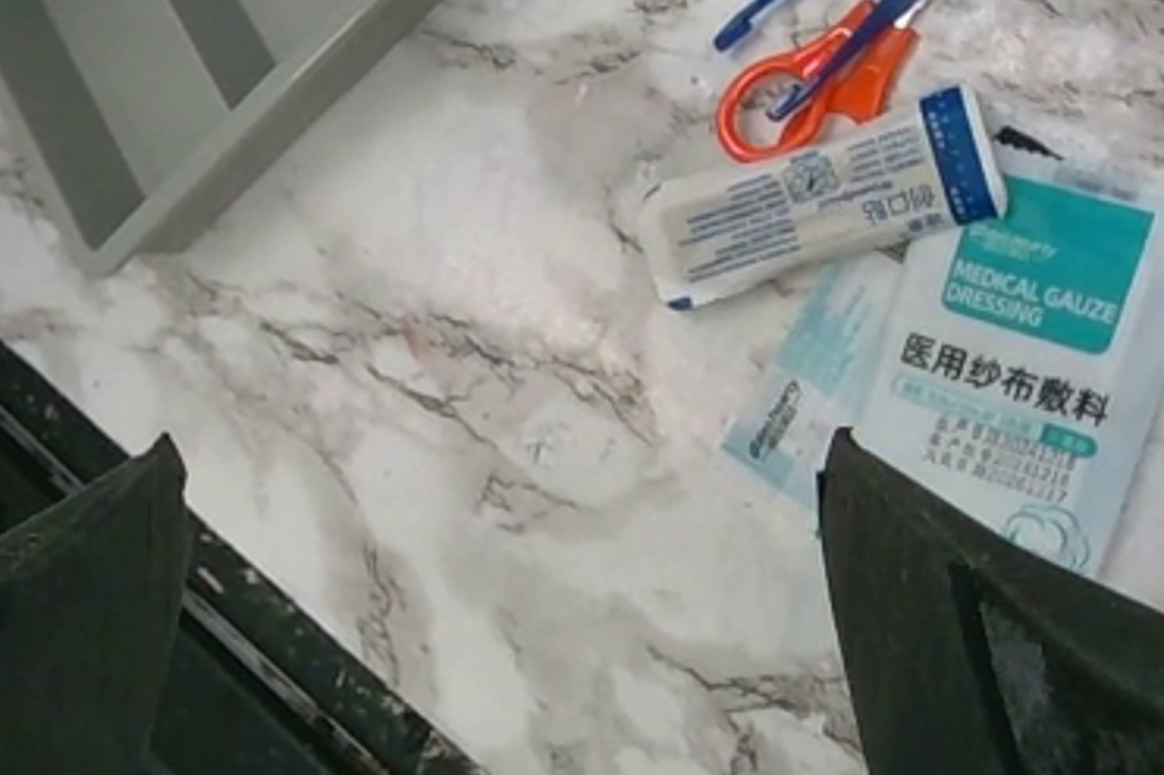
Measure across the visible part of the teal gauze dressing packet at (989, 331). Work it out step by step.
Physical size ≈ 5.8 cm
Edge pixels: (895, 298), (1161, 393)
Size in pixels = √((1161 - 895)² + (393 - 298)²) = 282 px
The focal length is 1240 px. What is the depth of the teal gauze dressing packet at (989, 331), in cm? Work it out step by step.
Depth = focal length · physical size / size in pixels = 1240 · 5.8 / 282 = 25.5 cm
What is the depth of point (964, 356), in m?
0.268
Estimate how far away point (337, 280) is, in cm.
35.8
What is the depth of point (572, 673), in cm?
32.5
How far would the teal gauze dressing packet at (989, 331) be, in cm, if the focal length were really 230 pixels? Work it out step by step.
Depth = focal length · physical size / size in pixels = 230 · 5.8 / 282 = 4.7 cm
